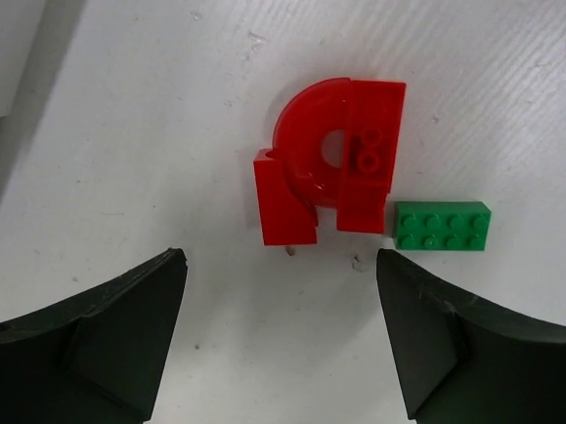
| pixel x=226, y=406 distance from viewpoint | 19.5 centimetres |
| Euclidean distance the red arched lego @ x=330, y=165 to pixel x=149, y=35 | 7.4 centimetres |
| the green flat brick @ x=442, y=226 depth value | 13.3 centimetres |
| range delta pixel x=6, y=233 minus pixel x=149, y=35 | 3.8 centimetres |
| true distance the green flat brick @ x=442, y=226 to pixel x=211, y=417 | 15.5 centimetres |
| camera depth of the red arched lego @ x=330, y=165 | 13.3 centimetres |
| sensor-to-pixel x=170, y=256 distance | 13.7 centimetres |
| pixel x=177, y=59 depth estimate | 12.9 centimetres |
